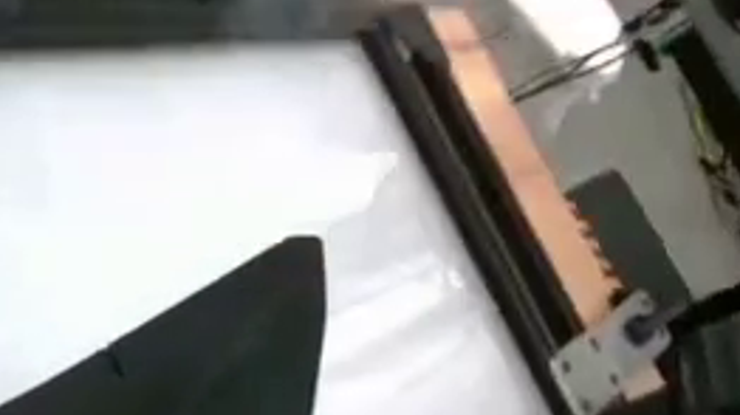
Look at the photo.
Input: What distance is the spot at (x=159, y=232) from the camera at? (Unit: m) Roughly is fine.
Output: Estimated at 0.50 m.
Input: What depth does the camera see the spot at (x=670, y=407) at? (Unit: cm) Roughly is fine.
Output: Somewhere near 64 cm.
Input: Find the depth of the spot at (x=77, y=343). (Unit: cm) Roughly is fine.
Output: 44 cm, roughly.
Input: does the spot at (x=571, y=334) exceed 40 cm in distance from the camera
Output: yes
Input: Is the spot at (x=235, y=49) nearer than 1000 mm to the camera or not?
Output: yes
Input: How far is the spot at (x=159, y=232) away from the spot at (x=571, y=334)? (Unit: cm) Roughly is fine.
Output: About 35 cm, straight-line.
